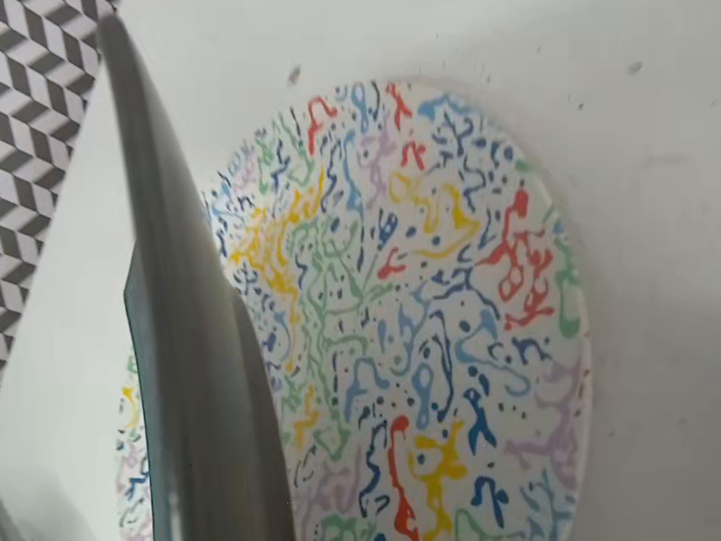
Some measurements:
the speckled round plate @ (x=415, y=375) further than 300 mm from cam
A: No
B: Yes

A: No

For point (x=308, y=13) and point (x=294, y=173), which is farther from the camera?
A: point (x=294, y=173)
B: point (x=308, y=13)

B: point (x=308, y=13)

Tell me how far into the scene point (x=616, y=294) sits, measured from the camera.
A: 93 mm
B: 180 mm
C: 48 mm
D: 25 mm

B: 180 mm

